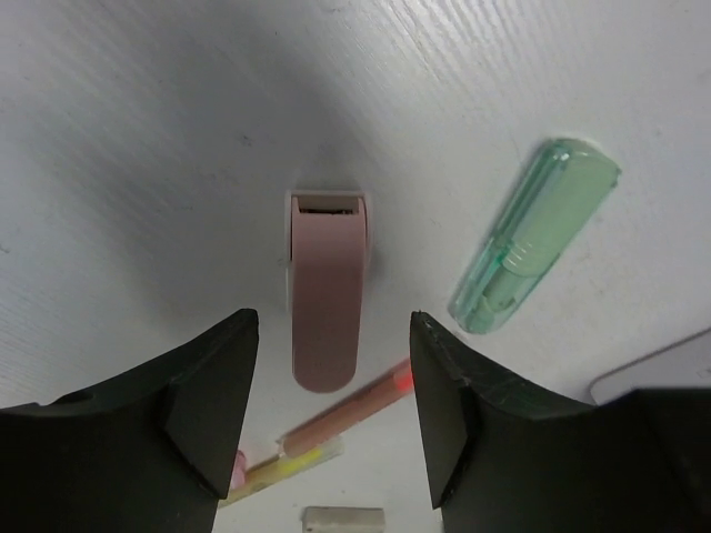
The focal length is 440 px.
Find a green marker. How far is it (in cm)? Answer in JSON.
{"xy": [533, 235], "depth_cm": 15.5}
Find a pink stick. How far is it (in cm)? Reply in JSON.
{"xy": [344, 411], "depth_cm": 21.9}
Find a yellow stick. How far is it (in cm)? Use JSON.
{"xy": [283, 472], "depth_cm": 24.3}
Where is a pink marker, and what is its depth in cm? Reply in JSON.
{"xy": [326, 289], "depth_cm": 13.3}
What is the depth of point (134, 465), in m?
0.066
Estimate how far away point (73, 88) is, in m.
0.124
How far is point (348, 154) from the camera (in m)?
0.143
